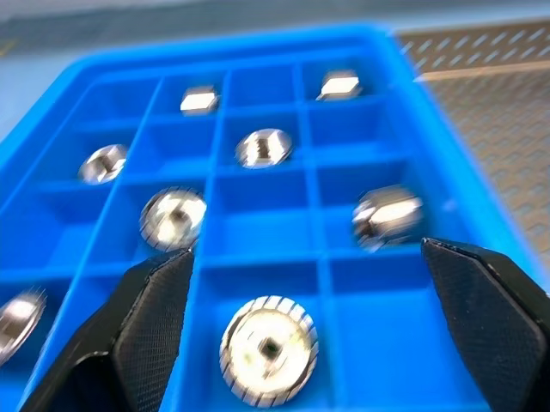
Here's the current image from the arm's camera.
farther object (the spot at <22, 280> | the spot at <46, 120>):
spot at <46, 120>
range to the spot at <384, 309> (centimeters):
16.3
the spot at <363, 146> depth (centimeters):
23.8
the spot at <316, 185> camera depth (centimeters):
19.6
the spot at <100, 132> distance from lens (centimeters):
24.2
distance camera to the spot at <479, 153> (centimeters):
24.0
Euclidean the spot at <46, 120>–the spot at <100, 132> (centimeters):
3.3
